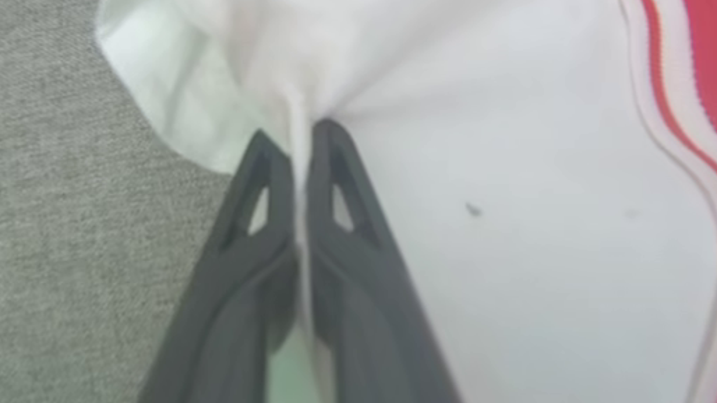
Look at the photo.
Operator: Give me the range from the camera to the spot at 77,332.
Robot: Somewhere near 149 millimeters.
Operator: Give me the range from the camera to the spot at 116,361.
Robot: Somewhere near 148 millimeters.
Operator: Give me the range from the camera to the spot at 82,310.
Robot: Somewhere near 149 millimeters.
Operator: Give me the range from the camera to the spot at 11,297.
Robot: Somewhere near 149 millimeters.
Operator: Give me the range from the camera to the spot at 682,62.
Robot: Somewhere near 160 millimeters.
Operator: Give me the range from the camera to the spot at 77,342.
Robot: Somewhere near 148 millimeters.
